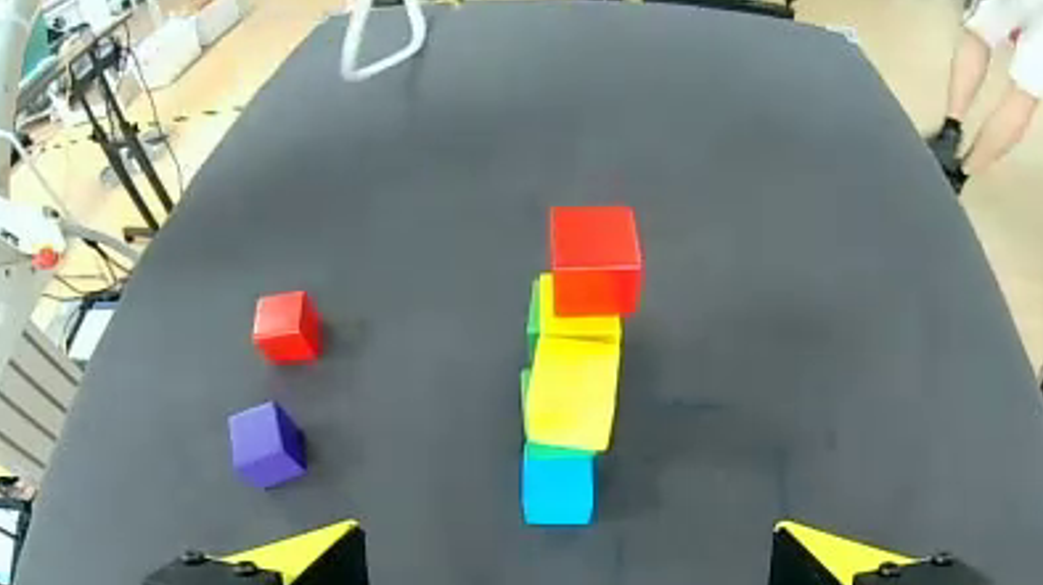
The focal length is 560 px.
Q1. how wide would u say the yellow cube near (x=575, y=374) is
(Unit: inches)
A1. It measures about 1.2 inches.

